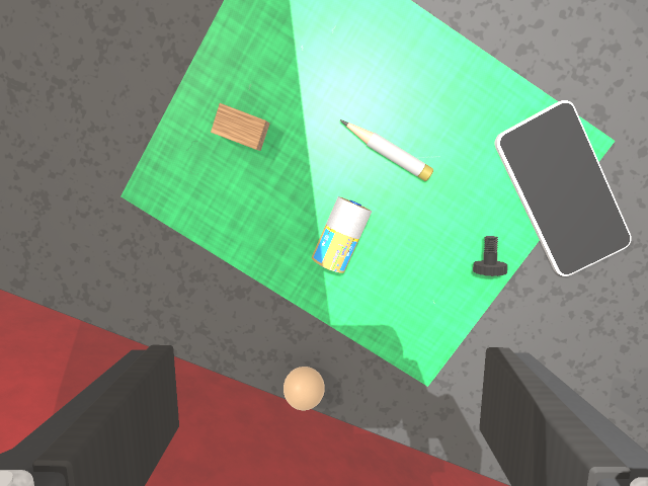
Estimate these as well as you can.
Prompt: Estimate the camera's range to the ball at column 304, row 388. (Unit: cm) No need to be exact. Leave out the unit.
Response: 36

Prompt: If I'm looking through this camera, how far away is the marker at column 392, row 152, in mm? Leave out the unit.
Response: 342

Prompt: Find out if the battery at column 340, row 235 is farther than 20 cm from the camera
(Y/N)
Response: Y

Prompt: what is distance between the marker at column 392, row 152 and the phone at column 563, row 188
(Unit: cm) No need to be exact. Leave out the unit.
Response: 16

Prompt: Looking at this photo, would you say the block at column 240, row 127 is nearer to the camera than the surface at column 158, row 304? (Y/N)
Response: Y

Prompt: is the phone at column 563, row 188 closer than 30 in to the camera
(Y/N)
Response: Y

